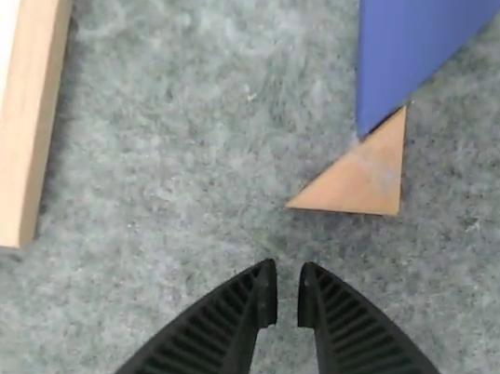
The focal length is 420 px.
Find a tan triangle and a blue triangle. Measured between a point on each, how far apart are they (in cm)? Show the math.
Tan triangle: pixel (363, 180), depth ≈ 13.0 cm
Blue triangle: pixel (419, 40), depth ≈ 12.9 cm
Offset across the image ≈ 4.6 cm
Depth offset = 13.0 - 12.9 = 0.1 cm
Total distance = √(offset across the image² + depth offset²) = √(4.6² + 0.1²) = 4.6 cm
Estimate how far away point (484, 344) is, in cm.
14.9
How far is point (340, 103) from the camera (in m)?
0.137
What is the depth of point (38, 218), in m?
0.128
